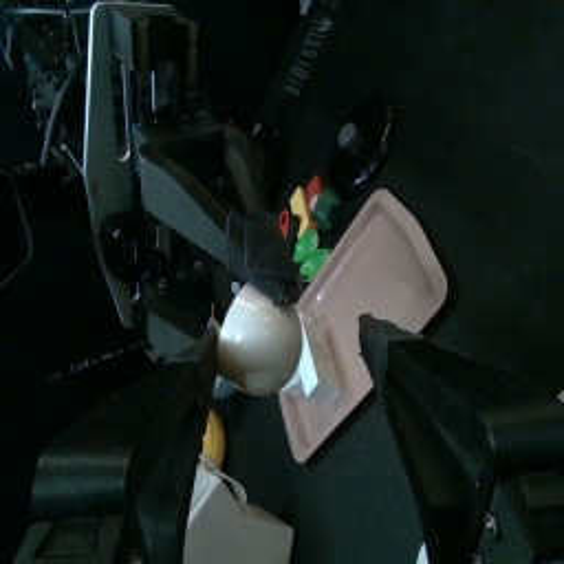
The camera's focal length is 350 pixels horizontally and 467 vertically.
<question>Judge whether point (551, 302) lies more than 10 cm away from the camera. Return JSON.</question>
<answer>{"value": true}</answer>
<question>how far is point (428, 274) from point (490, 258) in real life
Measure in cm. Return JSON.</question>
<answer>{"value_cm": 5.4}</answer>
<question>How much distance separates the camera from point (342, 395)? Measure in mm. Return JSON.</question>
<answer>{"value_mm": 389}</answer>
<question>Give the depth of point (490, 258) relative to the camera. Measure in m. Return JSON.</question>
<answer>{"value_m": 0.299}</answer>
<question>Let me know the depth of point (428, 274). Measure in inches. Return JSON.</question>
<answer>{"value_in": 13.2}</answer>
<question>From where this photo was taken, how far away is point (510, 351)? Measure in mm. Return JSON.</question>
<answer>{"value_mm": 266}</answer>
